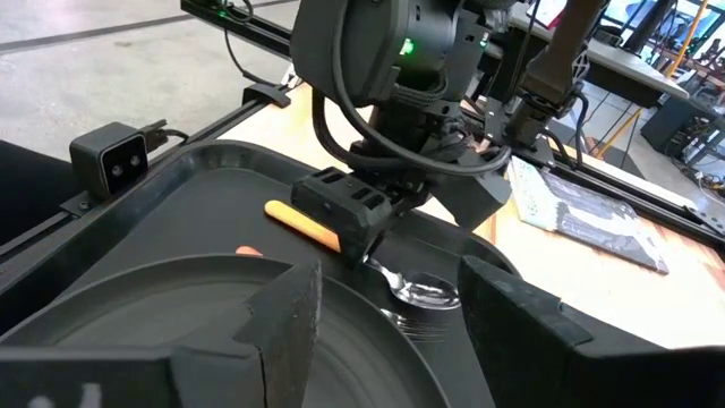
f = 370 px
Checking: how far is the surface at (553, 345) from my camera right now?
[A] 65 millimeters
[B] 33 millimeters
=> A
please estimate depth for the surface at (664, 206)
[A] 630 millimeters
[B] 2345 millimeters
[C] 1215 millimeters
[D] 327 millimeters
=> A
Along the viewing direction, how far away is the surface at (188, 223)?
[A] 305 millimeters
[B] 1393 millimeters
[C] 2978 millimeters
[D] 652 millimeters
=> A
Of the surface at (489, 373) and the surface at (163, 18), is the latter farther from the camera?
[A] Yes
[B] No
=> A
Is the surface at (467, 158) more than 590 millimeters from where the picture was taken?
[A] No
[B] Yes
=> A
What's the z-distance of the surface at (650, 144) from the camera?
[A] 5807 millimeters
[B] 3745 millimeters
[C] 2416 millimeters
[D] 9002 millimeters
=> B
